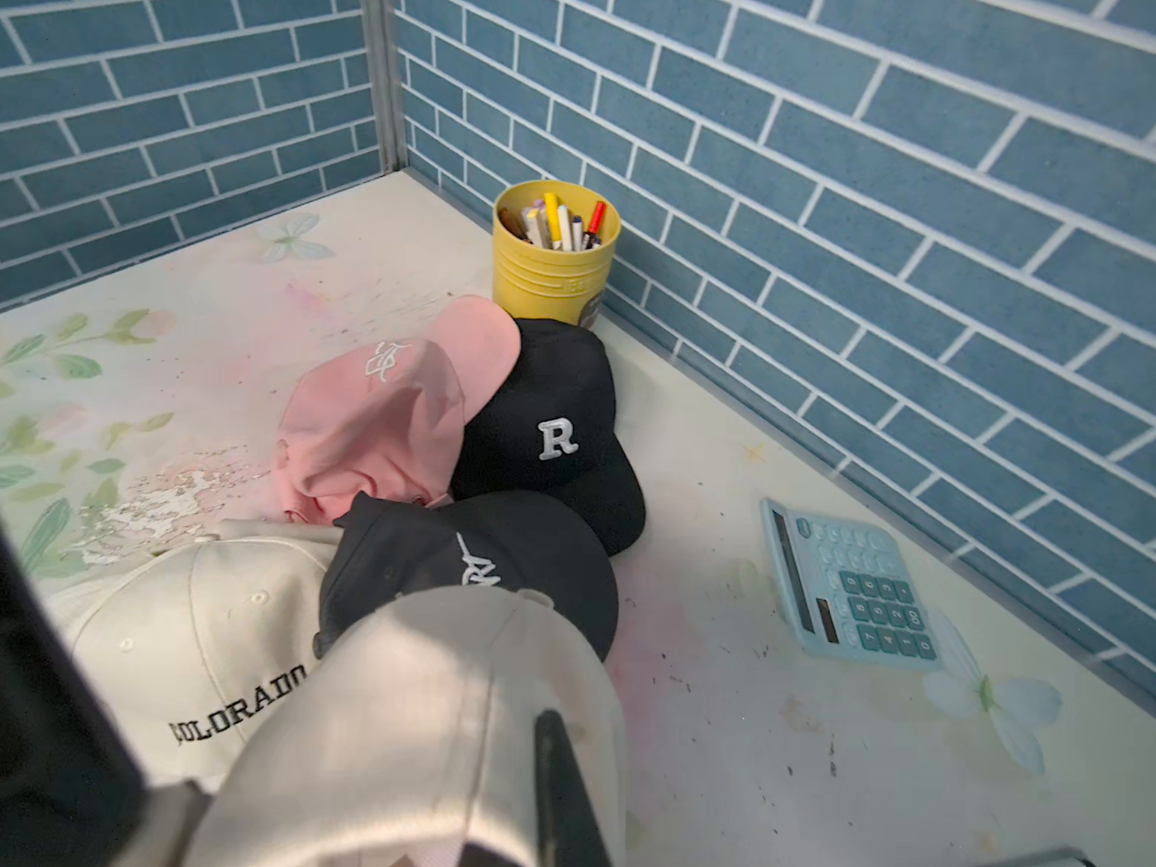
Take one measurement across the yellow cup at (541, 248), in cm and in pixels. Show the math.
Real size ≈ 10.8 cm
Edges: (493, 242), (612, 258)
Apparent size = √((612 - 493)² + (258 - 242)²) = 120 px
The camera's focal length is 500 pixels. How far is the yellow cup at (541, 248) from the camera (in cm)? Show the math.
Distance = focal length · real size / apparent size = 500 · 10.8 / 120 = 45.0 cm
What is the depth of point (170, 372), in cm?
52.7
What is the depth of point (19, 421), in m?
0.474
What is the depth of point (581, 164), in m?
0.595
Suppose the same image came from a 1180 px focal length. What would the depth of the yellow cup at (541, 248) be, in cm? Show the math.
Distance = focal length · real size / apparent size = 1180 · 10.8 / 120 = 106.2 cm
